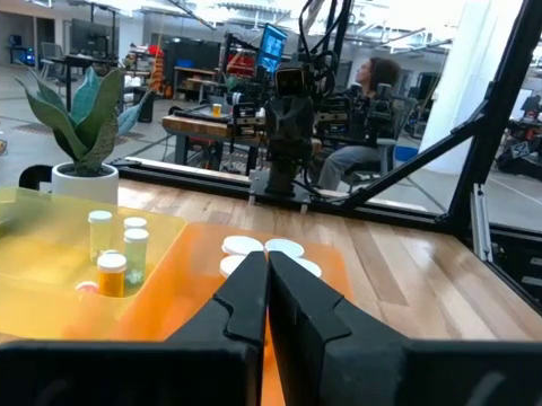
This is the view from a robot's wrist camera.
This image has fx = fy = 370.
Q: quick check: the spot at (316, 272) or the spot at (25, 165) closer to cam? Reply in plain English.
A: Comparing how far the spot at (316, 272) and the spot at (25, 165) are from the camera, the nearer is the spot at (316, 272).
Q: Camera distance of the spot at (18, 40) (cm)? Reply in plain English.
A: From the viewpoint of this photo, the spot at (18, 40) is 456.9cm away.
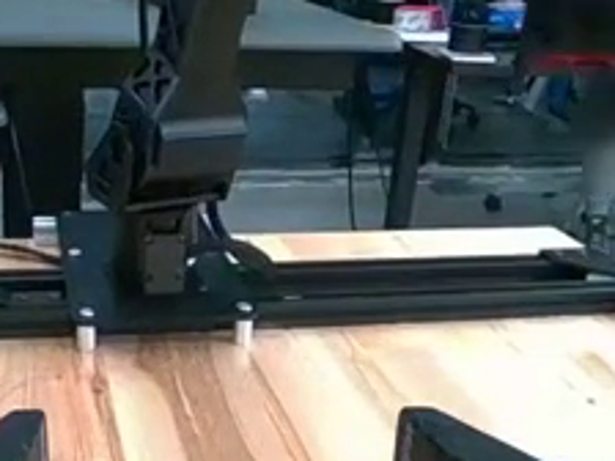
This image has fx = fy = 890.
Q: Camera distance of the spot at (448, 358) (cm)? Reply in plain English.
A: From the viewpoint of this photo, the spot at (448, 358) is 61.2cm away.
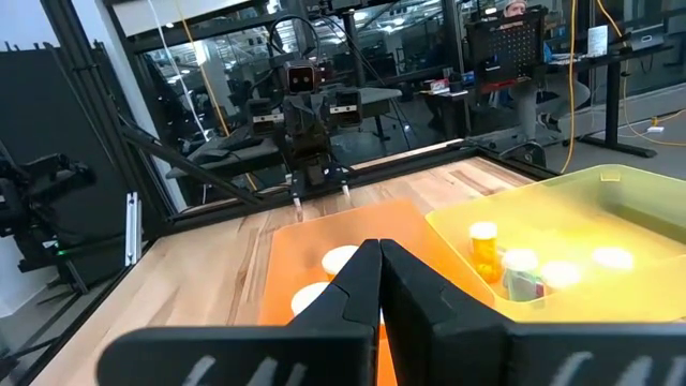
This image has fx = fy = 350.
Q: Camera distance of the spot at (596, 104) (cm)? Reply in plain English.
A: From the viewpoint of this photo, the spot at (596, 104) is 326.7cm away.
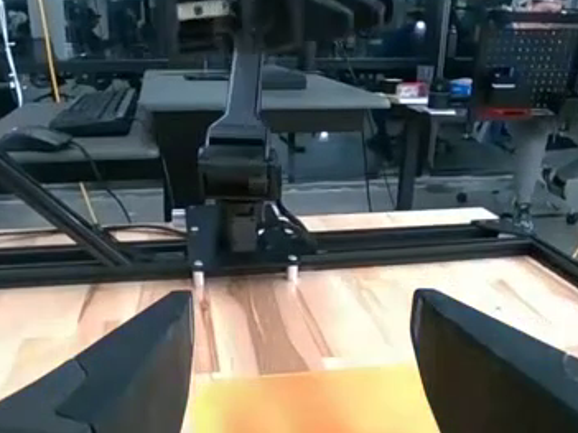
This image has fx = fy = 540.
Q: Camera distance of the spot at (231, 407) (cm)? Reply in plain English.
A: From the viewpoint of this photo, the spot at (231, 407) is 32.7cm away.
